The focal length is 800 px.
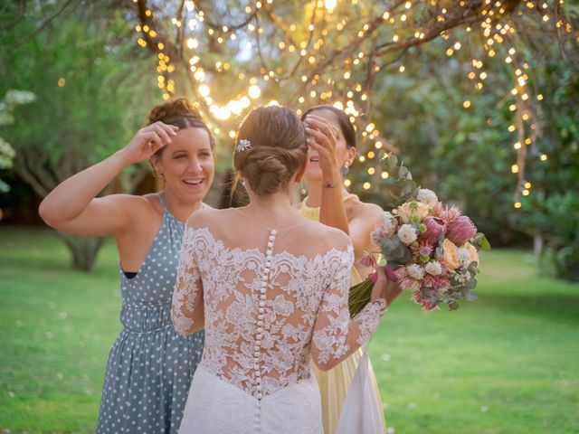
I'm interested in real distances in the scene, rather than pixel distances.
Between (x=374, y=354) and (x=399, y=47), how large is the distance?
19.1 ft

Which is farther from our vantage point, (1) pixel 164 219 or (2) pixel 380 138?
(2) pixel 380 138

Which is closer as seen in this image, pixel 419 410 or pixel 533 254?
pixel 419 410

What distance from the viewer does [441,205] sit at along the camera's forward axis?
2.71 meters

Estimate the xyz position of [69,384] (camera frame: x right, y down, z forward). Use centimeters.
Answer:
(-215, 163, 781)

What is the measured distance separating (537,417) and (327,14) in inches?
154

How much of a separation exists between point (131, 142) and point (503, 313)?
468 inches

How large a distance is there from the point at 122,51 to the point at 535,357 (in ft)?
20.4

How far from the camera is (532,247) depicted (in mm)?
29750

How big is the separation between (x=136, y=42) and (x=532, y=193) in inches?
369

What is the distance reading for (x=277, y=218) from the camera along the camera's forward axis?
2443 millimetres

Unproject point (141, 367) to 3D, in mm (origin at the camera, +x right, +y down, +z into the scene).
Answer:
(-563, 573, 3049)

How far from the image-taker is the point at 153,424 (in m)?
3.04

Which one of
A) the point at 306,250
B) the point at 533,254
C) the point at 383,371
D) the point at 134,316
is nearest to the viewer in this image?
the point at 306,250

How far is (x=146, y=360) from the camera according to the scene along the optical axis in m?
3.05

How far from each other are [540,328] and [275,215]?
10.6 m

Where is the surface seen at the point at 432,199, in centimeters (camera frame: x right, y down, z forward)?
(48, -6, 270)

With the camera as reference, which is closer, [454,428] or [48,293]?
[454,428]

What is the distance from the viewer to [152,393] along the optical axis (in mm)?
3037

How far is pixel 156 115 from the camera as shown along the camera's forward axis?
331 centimetres

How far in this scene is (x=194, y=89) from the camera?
17.0 ft

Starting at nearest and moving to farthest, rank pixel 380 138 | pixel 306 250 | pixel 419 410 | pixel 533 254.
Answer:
pixel 306 250
pixel 380 138
pixel 419 410
pixel 533 254

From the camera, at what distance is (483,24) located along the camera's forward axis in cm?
476
